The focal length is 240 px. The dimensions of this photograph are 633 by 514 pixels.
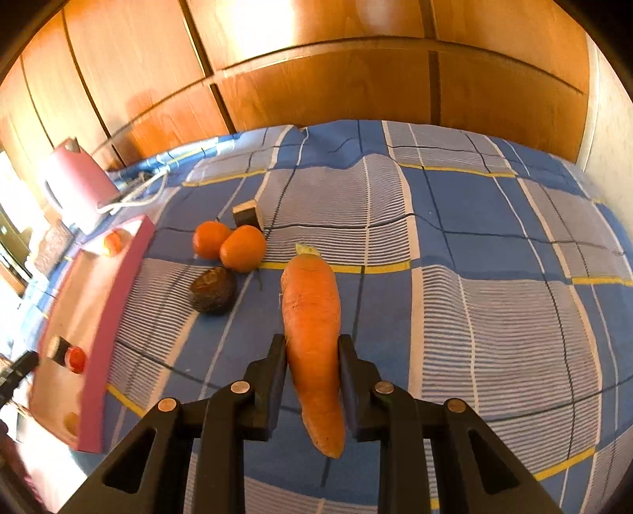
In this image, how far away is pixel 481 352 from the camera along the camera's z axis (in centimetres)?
12.3

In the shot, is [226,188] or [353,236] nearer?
[353,236]

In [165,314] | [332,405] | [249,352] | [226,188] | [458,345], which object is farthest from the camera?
[226,188]

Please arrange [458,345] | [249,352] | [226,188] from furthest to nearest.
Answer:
[226,188] → [249,352] → [458,345]

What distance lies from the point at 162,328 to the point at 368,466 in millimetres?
194

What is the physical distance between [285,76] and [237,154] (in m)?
0.170

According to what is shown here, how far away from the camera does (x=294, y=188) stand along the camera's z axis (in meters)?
0.273

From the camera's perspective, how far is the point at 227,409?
0.213ft

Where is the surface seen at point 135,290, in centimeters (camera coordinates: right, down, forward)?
(-20.1, 1.7, 22.6)

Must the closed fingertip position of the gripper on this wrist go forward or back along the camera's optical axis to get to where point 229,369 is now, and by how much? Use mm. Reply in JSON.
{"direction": "forward", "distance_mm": 24}

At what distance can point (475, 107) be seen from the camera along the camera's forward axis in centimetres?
27.6

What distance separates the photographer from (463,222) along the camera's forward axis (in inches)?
7.61

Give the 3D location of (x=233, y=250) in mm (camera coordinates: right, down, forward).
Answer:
(-63, -20, 191)

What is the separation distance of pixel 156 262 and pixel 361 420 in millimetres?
275

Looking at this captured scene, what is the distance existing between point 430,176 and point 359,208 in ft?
0.342

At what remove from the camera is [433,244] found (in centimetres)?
17.6

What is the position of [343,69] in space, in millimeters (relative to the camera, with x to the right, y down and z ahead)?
(54, -342, 294)

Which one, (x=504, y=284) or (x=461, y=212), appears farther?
(x=461, y=212)

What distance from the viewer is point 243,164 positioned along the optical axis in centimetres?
33.5

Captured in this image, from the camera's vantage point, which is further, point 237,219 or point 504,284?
point 237,219

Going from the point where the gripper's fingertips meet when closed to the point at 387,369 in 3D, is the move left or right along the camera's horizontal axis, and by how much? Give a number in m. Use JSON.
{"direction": "right", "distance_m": 0.044}

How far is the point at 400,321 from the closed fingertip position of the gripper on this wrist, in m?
0.060

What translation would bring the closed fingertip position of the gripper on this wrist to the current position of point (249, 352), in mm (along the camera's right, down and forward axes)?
(-43, 17, 30)

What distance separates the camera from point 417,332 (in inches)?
5.37

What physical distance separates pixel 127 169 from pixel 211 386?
677 mm

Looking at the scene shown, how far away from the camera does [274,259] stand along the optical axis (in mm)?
212

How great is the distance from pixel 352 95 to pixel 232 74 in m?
0.228
